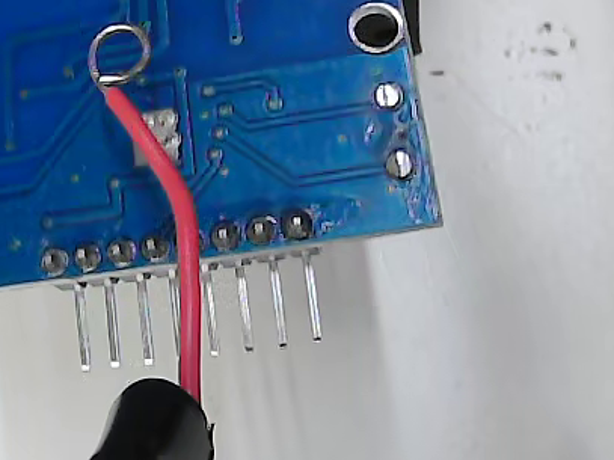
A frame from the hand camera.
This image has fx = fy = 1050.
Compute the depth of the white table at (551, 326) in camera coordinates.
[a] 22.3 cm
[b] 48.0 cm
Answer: [a] 22.3 cm
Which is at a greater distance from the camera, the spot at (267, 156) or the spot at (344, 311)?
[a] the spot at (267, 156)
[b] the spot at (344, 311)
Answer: [b] the spot at (344, 311)
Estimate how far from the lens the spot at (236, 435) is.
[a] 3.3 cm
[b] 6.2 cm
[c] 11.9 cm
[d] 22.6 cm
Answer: [d] 22.6 cm
